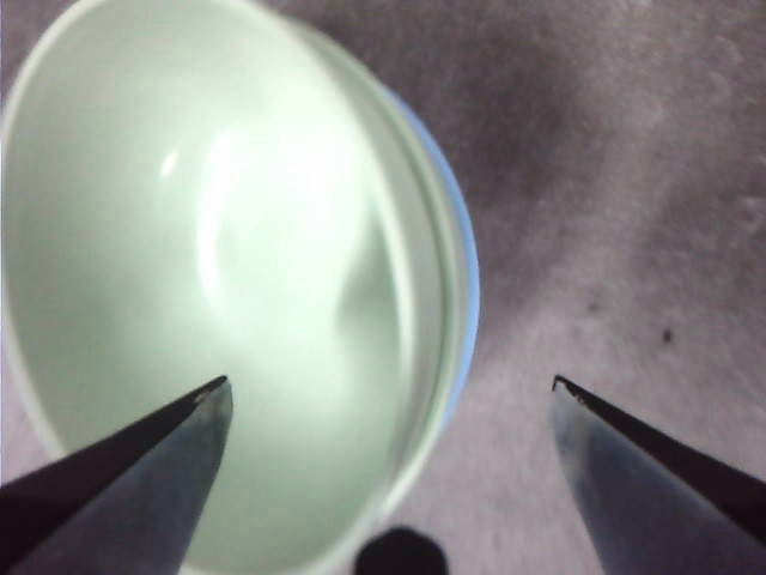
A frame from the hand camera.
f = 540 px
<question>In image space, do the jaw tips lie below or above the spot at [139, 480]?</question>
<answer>above</answer>
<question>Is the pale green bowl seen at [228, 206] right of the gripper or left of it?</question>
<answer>left</answer>
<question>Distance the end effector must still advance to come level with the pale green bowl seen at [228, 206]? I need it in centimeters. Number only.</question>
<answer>7.8</answer>
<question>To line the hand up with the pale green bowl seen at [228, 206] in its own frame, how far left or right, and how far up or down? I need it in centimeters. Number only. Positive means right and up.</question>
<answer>[-5.9, 2.8]</answer>
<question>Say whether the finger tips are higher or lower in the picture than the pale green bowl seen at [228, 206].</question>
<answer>lower</answer>
